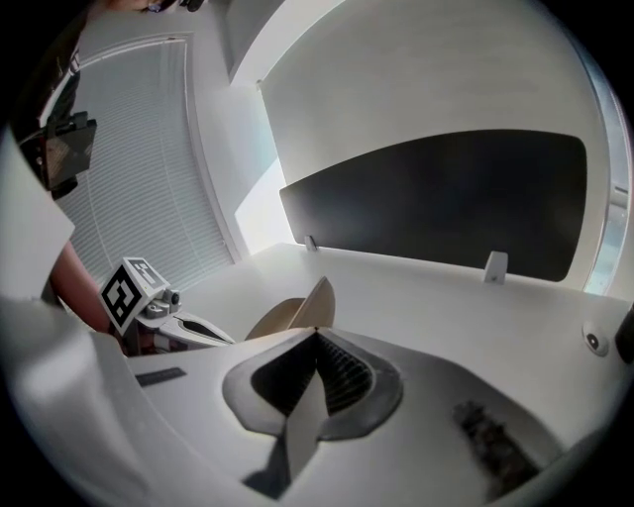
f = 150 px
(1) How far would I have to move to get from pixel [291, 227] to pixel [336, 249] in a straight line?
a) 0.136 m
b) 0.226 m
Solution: b)
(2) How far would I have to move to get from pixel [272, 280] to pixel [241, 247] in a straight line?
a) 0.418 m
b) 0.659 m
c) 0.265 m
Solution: a)
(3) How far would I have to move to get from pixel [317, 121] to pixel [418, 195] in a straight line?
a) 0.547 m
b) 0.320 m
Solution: a)
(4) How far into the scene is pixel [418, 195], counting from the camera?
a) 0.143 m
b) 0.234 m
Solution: b)
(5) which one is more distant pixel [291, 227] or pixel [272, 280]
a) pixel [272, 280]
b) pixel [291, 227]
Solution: b)
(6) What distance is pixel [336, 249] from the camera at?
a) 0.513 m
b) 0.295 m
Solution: a)
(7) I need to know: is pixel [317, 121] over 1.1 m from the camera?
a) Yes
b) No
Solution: b)
